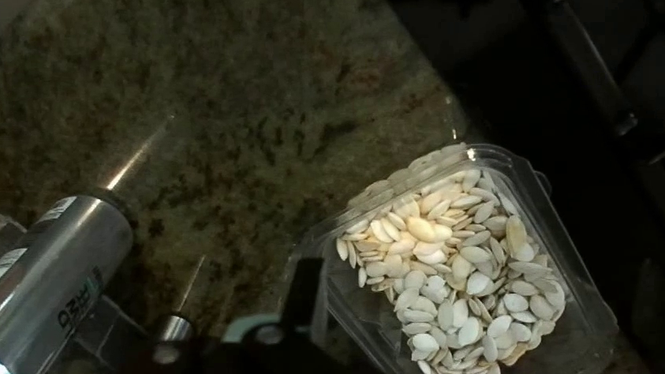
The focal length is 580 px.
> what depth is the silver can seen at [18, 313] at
roughly 0.303 metres
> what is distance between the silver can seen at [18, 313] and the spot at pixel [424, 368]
roughly 0.245 metres
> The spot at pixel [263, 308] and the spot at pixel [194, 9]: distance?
roughly 0.216 metres
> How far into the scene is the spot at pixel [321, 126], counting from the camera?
roughly 0.368 metres
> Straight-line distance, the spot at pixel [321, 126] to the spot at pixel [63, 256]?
roughly 0.171 metres
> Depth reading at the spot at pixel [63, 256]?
roughly 0.348 metres
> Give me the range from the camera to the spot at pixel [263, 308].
roughly 0.437 metres
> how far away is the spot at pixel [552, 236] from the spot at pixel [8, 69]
roughly 0.343 metres
